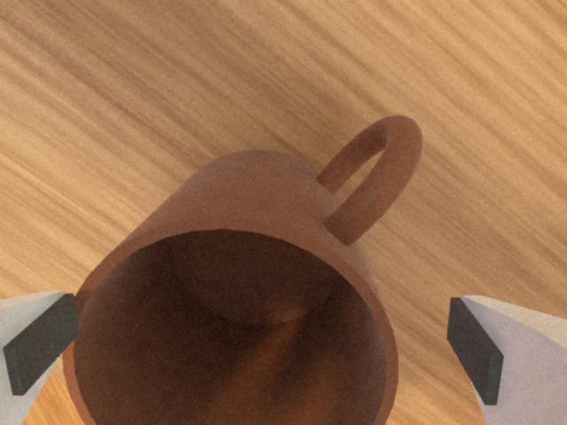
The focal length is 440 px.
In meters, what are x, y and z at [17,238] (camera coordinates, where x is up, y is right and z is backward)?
(-0.012, -0.124, -0.205)

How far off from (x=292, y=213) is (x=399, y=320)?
0.406ft

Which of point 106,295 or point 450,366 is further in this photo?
point 450,366

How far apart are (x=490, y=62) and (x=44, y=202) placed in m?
0.199

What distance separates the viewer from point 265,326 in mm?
208

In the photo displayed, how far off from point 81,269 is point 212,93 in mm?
104

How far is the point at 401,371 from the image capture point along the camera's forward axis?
22.0cm

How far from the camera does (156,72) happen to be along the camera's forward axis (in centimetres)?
18.0

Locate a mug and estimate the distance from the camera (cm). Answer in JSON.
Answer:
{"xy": [248, 296], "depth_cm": 20.5}

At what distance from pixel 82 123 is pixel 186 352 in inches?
4.15

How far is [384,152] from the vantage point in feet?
0.378

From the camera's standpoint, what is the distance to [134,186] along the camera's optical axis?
0.195 meters

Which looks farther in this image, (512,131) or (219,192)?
(512,131)

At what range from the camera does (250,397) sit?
162 millimetres

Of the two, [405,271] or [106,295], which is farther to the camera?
[405,271]

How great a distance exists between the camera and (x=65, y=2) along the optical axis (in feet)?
0.569

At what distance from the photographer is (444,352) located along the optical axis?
216 mm

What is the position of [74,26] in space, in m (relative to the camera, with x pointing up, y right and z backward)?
(0.075, -0.084, -0.176)
